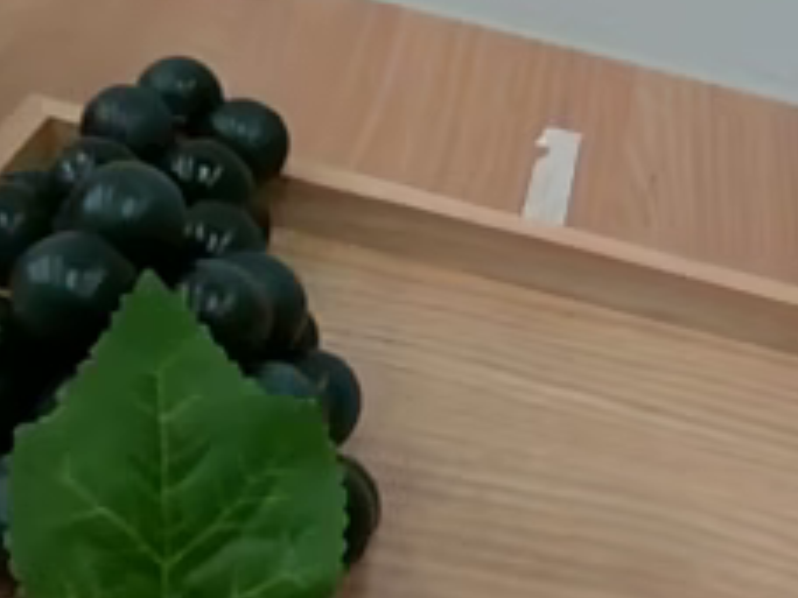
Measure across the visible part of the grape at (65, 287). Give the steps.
True size ~ 1.9 cm
Edge pixels: (29, 331), (103, 243)
Size in pixels = sqrt((103 - 29)**2 + (331 - 243)**2) = 115 px
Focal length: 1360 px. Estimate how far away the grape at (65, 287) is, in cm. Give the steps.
Distance from the camera = focal length * true size / size in pixels = 1360 * 1.9 / 115 = 22.5 cm
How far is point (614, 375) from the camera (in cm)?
32.4
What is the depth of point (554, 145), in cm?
41.6
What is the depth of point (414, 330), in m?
0.320
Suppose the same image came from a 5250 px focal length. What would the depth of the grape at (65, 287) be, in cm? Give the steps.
Distance from the camera = focal length * true size / size in pixels = 5250 * 1.9 / 115 = 86.7 cm
